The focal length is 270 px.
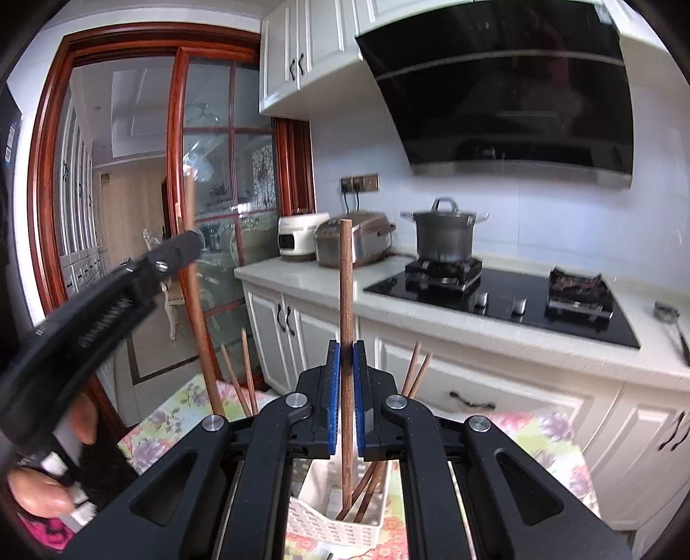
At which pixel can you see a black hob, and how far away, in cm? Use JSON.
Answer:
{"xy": [495, 292], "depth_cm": 69.0}

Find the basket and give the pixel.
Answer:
[332, 521]

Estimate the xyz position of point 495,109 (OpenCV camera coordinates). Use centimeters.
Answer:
(48.3, -57.1, 62.5)

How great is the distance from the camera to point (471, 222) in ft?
2.365

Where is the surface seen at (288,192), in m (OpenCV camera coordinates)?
(-0.358, -0.569, 1.550)

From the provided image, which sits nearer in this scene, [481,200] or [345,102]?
[481,200]

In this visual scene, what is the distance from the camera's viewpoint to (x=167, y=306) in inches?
84.10

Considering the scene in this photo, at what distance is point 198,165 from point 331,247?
2.855 feet

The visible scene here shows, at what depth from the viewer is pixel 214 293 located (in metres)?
1.358

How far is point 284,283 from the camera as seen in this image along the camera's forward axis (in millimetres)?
971

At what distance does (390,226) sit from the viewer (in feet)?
3.804

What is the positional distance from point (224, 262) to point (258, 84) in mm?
1141

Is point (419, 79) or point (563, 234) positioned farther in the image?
point (563, 234)

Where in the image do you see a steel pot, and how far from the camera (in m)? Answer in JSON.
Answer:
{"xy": [444, 234], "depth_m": 0.746}

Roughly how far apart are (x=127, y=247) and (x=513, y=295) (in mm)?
5869

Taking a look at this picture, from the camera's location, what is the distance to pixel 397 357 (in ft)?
2.330

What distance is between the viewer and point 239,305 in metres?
1.496

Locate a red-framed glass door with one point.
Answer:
(215, 206)

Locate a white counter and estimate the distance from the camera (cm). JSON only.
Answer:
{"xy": [302, 280], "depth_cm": 99.0}

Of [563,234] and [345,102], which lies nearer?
[563,234]

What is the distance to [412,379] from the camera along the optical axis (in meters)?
0.213

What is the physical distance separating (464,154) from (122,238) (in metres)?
5.670

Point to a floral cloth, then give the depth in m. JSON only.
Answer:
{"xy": [172, 414], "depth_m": 0.419}
